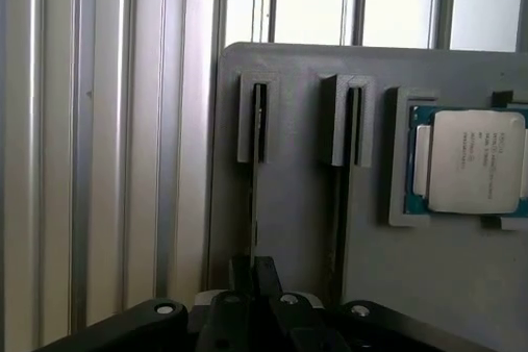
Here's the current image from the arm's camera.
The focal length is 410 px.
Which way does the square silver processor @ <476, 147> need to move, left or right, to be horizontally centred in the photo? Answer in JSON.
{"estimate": "left"}
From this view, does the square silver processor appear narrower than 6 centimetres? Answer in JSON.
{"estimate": true}
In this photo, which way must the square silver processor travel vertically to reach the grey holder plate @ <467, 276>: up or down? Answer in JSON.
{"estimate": "down"}
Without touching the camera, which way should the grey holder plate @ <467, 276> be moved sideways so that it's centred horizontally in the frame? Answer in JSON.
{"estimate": "left"}
